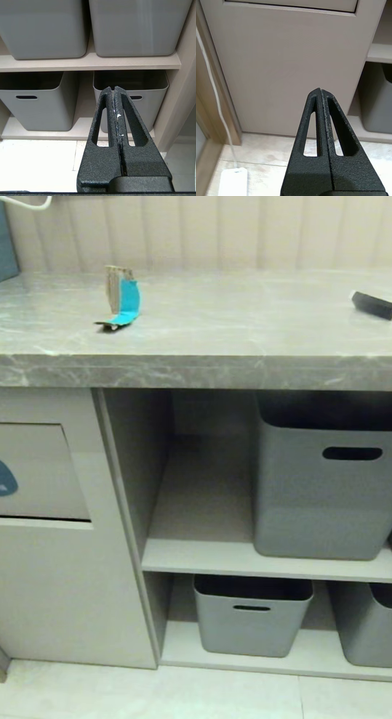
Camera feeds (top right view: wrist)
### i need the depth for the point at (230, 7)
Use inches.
About 18.3 inches

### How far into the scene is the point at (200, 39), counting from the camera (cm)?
About 45.2 centimeters

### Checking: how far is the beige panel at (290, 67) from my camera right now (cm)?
About 57.5 centimeters

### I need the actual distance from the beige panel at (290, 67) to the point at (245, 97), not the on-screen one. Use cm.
About 21.8 centimeters

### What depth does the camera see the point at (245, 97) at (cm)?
About 69.9 centimeters

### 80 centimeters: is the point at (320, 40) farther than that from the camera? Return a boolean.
False

